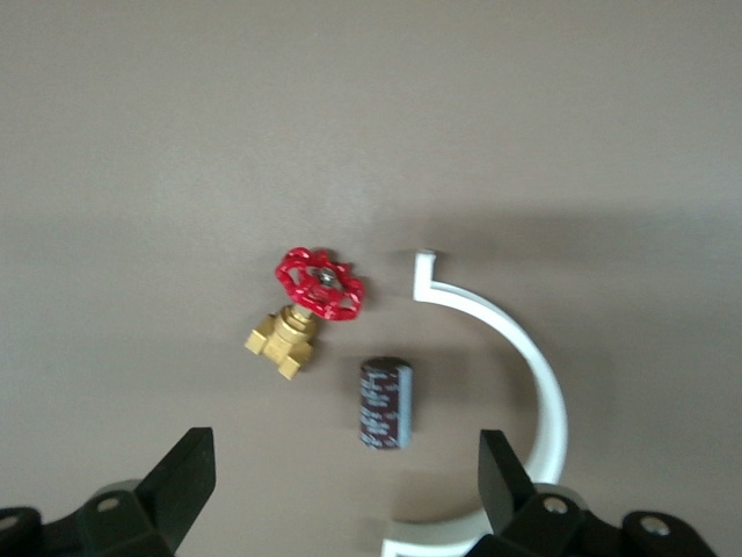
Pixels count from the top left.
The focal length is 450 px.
<question>are your jaws right of the red handwheel?
[A] Yes
[B] No</question>
<answer>[A] Yes</answer>
<question>Right or left: which way would the white curved clamp need to move to be horizontally centred in the frame?
[A] right
[B] left</question>
<answer>[B] left</answer>
<question>In the direction the gripper is pointing, would moving 4cm take the fingertips beyond the dark brown electrolytic capacitor?
[A] Yes
[B] No</question>
<answer>[B] No</answer>
<question>Going by the image alone, is the dark brown electrolytic capacitor on the right or the left of the white curved clamp?
[A] left
[B] right</question>
<answer>[A] left</answer>
<question>Within the camera frame, is the red handwheel situated up or down from the dark brown electrolytic capacitor?
[A] down
[B] up</question>
<answer>[B] up</answer>
